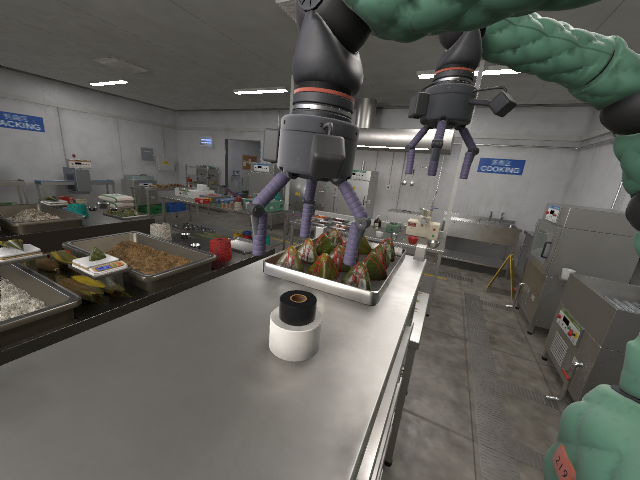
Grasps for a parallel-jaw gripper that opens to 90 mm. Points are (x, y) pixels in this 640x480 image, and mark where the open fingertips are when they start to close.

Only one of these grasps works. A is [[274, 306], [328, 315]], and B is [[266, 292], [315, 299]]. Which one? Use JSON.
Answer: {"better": "A", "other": "misses"}

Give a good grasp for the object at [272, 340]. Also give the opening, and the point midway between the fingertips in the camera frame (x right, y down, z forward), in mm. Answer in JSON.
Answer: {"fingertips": [[268, 321], [326, 315]], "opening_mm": 89, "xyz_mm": [-32, 118, 394]}

